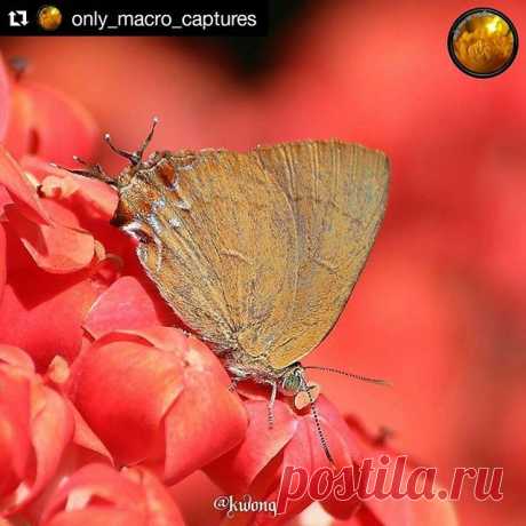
The vector from the red flower at x=158, y=400 to the brown butterfly at x=256, y=245 has a length of 21 mm.
The red flower at x=158, y=400 lies at roughly 85 mm from the camera.
Depth-wise, of the brown butterfly at x=256, y=245 and point x=361, y=316, the nearer is the brown butterfly at x=256, y=245.
Point x=374, y=451 and point x=361, y=316 sit about 30 mm from each other.
Point x=198, y=439 lies at roughly 85 mm from the camera.
The camera sees point x=374, y=451 at a depth of 99 mm.
The distance between the lens and point x=273, y=215 is 101 mm.
The estimated distance from point x=198, y=439 to point x=273, y=215 is 21 mm.
